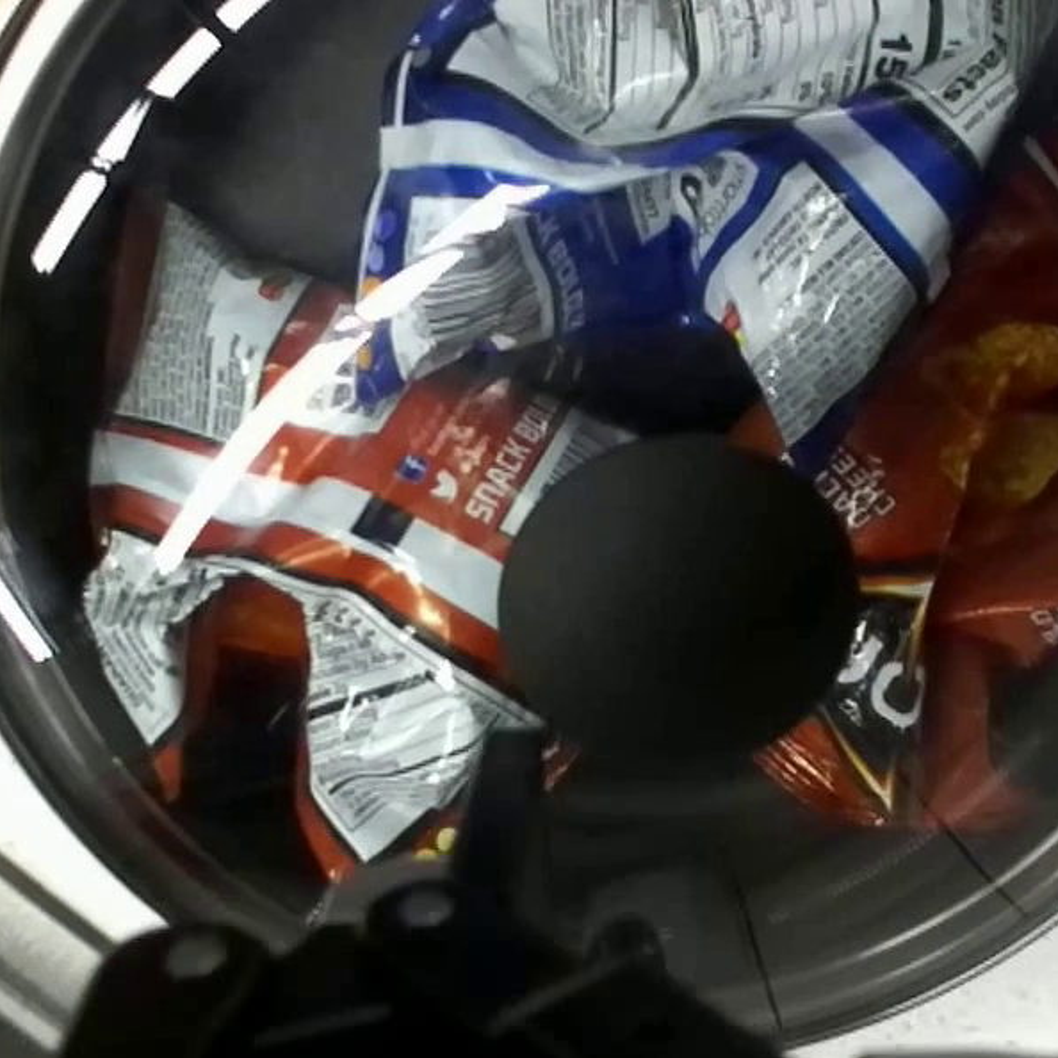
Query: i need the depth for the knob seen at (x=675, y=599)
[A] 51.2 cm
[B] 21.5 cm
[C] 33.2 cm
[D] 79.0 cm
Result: B
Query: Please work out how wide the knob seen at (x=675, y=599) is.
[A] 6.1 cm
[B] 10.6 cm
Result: A
